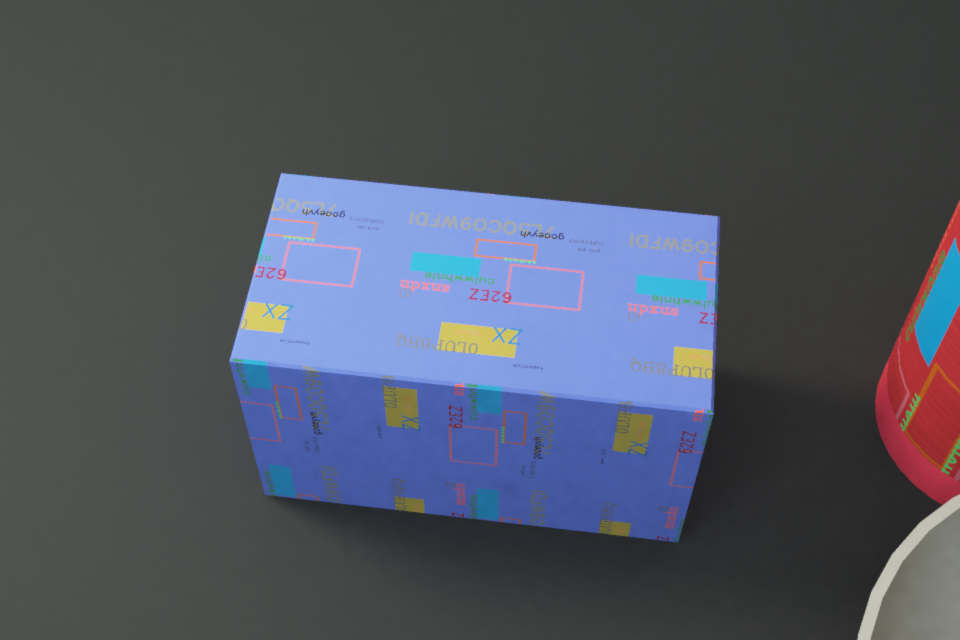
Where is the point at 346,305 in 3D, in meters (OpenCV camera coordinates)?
(-0.034, -0.004, 0.354)

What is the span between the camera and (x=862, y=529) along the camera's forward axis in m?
0.399

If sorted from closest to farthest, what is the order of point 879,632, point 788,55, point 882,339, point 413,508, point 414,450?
point 879,632 → point 414,450 → point 413,508 → point 882,339 → point 788,55

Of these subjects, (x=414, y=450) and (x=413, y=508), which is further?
(x=413, y=508)

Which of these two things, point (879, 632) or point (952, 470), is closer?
point (879, 632)

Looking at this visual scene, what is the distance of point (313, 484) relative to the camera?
39.4 cm

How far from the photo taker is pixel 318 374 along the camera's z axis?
345 millimetres

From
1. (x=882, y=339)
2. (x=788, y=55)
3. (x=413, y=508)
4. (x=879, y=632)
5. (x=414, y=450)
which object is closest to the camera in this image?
(x=879, y=632)

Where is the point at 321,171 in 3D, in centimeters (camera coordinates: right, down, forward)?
(-5.5, -5.1, 47.6)

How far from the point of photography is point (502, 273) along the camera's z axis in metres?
0.360

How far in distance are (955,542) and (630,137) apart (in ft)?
0.615

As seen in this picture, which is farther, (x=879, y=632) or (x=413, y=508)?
(x=413, y=508)

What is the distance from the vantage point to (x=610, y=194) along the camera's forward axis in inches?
18.53

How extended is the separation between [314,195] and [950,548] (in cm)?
19.4

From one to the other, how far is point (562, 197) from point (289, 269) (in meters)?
0.137

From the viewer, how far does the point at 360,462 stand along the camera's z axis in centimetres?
38.0

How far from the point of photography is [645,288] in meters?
0.358

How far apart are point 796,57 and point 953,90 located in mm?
57

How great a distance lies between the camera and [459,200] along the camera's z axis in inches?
14.73

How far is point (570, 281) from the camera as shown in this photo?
14.12 inches

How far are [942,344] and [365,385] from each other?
153 millimetres

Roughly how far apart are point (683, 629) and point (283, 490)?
120 mm

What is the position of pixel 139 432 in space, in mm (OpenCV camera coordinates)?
(-103, 34, 416)
